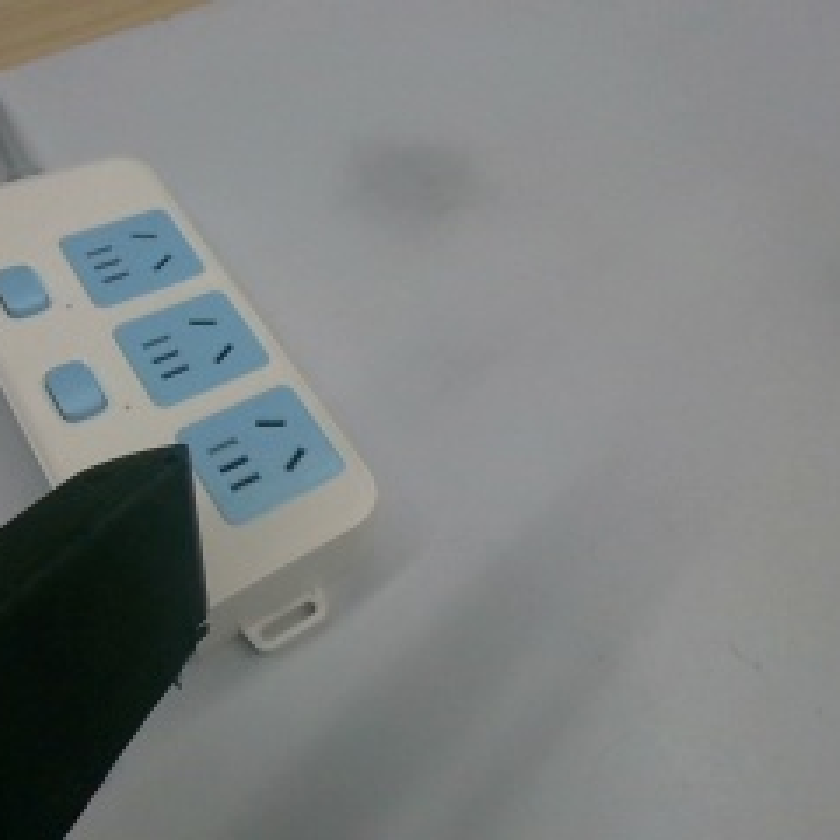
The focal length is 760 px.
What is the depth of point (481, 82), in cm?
37.2
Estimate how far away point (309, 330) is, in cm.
26.9
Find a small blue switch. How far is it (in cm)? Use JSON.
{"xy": [82, 400], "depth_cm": 20.2}
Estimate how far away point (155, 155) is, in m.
0.30
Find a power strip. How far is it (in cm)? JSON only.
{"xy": [138, 358], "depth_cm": 21.4}
